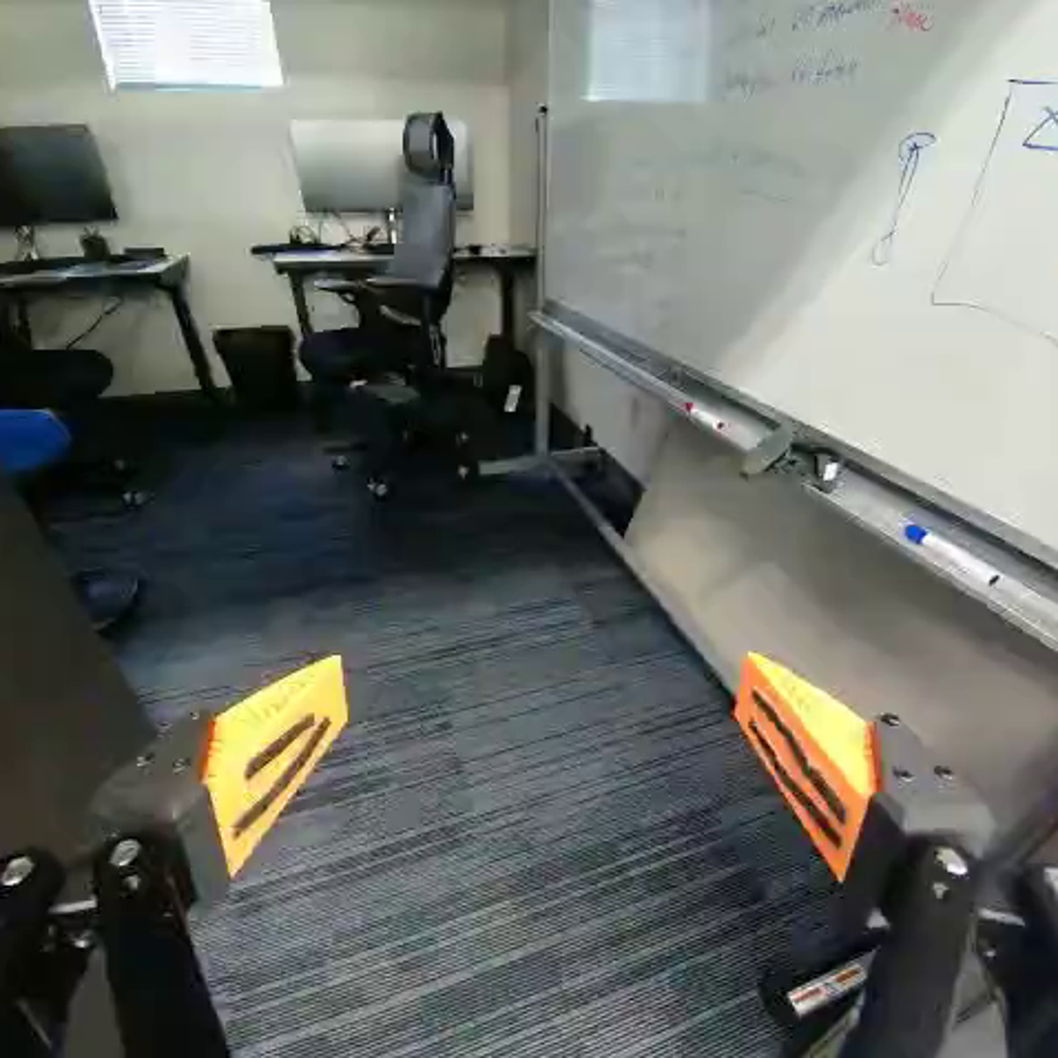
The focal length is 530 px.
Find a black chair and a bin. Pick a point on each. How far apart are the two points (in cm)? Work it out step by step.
Black chair: pixel (426, 233), depth ≈ 195.1 cm
Bin: pixel (257, 368), depth ≈ 280.4 cm
Difference across the image ≈ 108.1 cm
Depth difference = 280.4 - 195.1 = 85.3 cm
Straight-line distance = √(difference across the image² + depth difference²) = √(108.1² + 85.3²) = 137.7 cm
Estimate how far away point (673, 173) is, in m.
1.083
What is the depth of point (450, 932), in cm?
91.4
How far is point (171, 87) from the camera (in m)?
2.290
